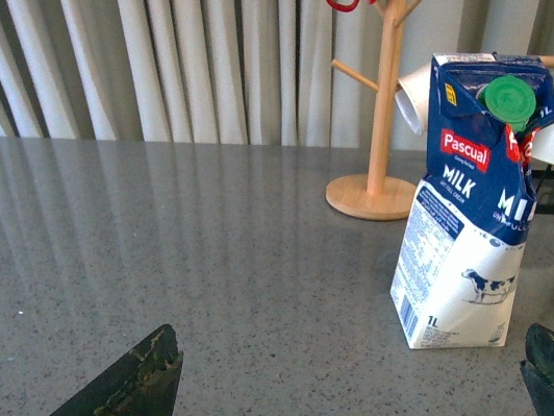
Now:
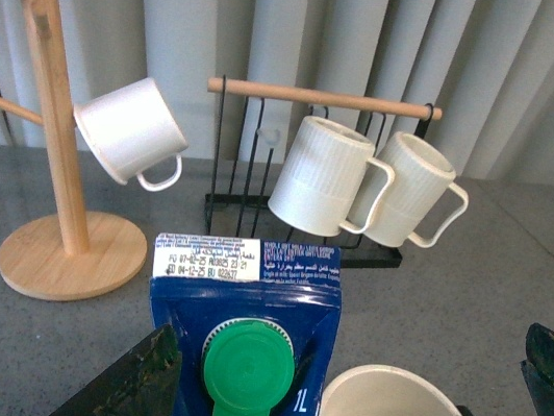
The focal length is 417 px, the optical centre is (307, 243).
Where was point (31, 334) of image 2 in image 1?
[366, 234]
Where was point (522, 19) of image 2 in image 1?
out of view
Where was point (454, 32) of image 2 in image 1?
out of view
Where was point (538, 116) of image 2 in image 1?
out of view
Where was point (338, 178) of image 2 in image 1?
out of view
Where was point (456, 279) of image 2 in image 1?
out of view
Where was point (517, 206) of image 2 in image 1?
out of view
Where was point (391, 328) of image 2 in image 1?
out of view
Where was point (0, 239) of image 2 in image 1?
[318, 189]
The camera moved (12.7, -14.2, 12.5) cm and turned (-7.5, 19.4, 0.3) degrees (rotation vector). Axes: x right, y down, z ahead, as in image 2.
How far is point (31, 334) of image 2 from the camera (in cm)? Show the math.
Match in image 1: (366, 234)
Lens distortion: small
Without the rotation = (366, 234) rotated by (7.5, -19.4, -0.3) degrees = (223, 178)
Parallax in x = 223 - 31 = 192 px
Pixels from centre = 223 - 307 = -84 px
Depth = (focal length * move right - pixels from centre * move ahead) / parallax = (417 * 12.7 - (-84) * 12.5) / 192 = (5295.9 - (-1050)) / 192 = 6345.9 / 192 = 33.1 cm
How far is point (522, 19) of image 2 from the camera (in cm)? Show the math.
Match in image 1: out of view, so can't triangulate
Depth by eye ≈ 57.9 cm
